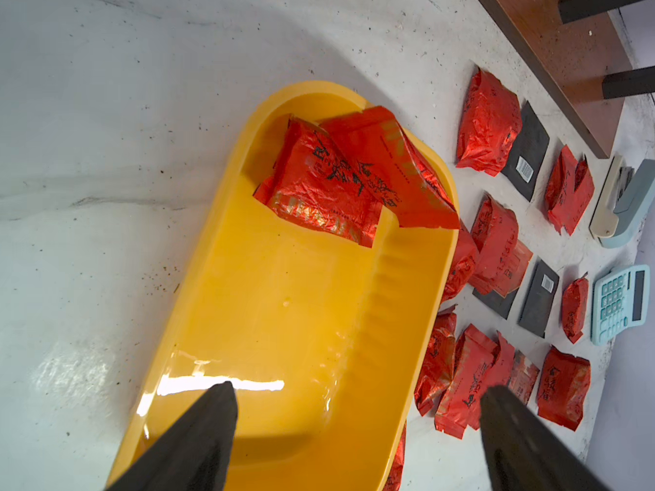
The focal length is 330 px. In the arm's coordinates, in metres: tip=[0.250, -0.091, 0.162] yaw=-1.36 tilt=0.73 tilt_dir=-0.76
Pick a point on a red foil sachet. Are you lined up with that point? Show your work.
Red foil sachet: pixel (313, 191)
Where the gripper would land if lowered vertically: (228, 286)
Error right in the image ≈ 0.048 m
Error up in the image ≈ 0.056 m
Image right, in the arm's axes = (cos(yaw), sin(yaw)) = (cos(-1.36), sin(-1.36)) = (0.209, -0.978)
Image up, in the arm's axes = (-sin(yaw), cos(yaw)) = (0.978, 0.209)
Move = error right * image right + error up * image up = 0.048 * (0.209, -0.978) + 0.056 * (0.978, 0.209) = (0.065, -0.035) m
New position = tip + move = (0.250, -0.091) + (0.065, -0.035) = (0.315, -0.126) m
Distance to move = sqrt(0.065^2 + (-0.035)^2) = 0.074 m
Lined up (within 0.02 m)? 0.074 >= 0.02, so no
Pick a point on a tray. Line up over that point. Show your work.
Tray: pixel (304, 315)
Where the gripper would land if lowered vertically: (228, 286)
Error right in the image ≈ 0.053 m
Error up in the image ≈ -0.030 m
Image right, in the arm's axes = (cos(yaw), sin(yaw)) = (cos(-1.36), sin(-1.36)) = (0.209, -0.978)
Image up, in the arm's axes = (-sin(yaw), cos(yaw)) = (0.978, 0.209)
Move = error right * image right + error up * image up = 0.053 * (0.209, -0.978) + (-0.030) * (0.978, 0.209) = (-0.018, -0.058) m
New position = tip + move = (0.250, -0.091) + (-0.018, -0.058) = (0.232, -0.149) m
Distance to move = sqrt((-0.018)^2 + (-0.058)^2) = 0.061 m
Already lined up (within 0.02 m)? 0.061 >= 0.02, so no
